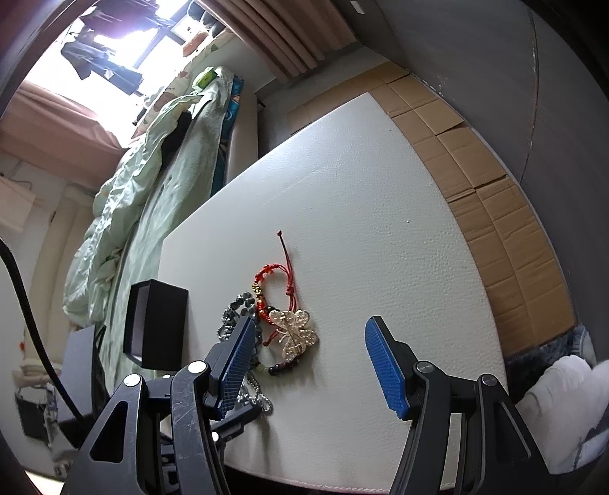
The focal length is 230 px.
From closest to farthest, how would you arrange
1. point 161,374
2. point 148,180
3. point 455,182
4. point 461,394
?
point 461,394 → point 161,374 → point 455,182 → point 148,180

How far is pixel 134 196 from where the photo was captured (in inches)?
24.37

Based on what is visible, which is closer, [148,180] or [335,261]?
[335,261]

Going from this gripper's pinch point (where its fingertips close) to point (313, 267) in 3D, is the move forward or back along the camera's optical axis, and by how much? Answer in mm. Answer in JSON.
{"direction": "forward", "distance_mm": 58}

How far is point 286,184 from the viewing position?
0.780 feet

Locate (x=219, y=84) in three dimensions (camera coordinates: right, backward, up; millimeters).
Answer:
(-450, -877, 904)

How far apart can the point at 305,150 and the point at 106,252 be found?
957 millimetres

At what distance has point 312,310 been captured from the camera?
0.176 m

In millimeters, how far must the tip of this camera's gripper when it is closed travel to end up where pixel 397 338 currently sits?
55

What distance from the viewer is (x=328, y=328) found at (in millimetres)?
163

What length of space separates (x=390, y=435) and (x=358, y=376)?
4.7 centimetres

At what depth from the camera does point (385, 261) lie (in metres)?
0.152

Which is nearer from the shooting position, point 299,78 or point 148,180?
point 148,180

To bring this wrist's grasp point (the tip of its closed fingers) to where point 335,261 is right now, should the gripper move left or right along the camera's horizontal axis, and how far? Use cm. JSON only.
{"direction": "right", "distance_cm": 2.0}

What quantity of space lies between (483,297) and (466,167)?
628 mm

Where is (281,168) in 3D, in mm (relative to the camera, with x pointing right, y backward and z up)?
(-30, -252, 107)

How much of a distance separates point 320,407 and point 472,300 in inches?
4.88

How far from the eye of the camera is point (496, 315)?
15.87 inches

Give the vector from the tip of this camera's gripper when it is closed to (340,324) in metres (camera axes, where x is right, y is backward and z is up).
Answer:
(0.022, -0.030, -0.007)

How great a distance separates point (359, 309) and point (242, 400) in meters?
0.139

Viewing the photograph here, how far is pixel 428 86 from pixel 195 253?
3.345ft

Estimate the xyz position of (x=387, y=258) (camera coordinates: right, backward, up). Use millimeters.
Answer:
(54, -152, 3)

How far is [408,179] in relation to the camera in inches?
6.18

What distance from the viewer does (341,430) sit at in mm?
130

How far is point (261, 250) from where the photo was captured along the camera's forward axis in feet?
0.749

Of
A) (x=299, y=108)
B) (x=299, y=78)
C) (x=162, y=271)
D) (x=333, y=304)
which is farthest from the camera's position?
(x=299, y=78)

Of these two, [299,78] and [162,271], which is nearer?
[162,271]
